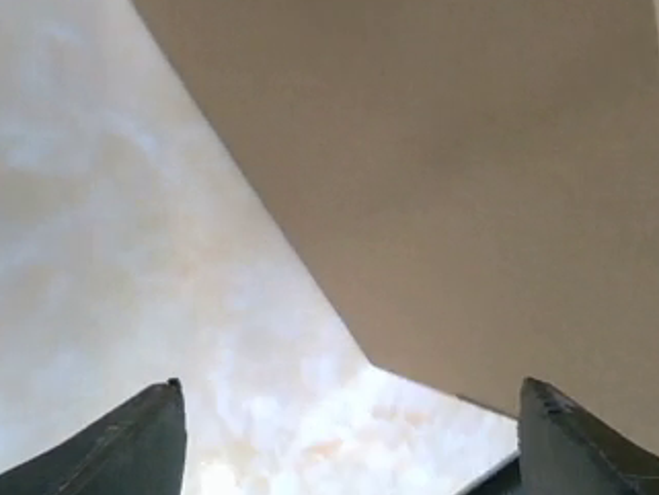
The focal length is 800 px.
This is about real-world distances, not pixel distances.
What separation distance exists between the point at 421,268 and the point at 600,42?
10.2 cm

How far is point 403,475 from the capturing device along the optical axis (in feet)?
1.130

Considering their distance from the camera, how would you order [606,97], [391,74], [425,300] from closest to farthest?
[606,97]
[391,74]
[425,300]

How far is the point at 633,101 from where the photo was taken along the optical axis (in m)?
0.129

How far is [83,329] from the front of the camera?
20.6cm

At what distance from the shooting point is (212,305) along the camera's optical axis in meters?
0.239

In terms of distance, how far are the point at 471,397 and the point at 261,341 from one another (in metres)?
0.073

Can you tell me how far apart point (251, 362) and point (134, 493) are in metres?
0.142

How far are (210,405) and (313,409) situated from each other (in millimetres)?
51

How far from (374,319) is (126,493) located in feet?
0.531

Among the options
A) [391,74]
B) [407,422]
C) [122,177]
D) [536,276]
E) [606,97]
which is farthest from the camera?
[407,422]

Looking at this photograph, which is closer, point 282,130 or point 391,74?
point 391,74

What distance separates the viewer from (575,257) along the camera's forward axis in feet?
0.561

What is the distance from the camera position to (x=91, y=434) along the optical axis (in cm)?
11.4

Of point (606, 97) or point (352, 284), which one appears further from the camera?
point (352, 284)

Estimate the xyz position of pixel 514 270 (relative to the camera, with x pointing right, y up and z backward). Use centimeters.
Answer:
(4.4, -0.6, -19.0)

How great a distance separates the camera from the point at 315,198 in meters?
0.223

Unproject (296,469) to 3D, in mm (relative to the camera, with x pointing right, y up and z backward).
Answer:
(-12, -80, -285)

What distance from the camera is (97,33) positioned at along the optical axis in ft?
0.638

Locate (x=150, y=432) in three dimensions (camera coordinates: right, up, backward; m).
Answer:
(-0.028, -0.029, -0.125)

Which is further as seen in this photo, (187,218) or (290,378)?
(290,378)

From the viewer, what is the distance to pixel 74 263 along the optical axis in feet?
0.658

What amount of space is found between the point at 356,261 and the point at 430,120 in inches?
3.22
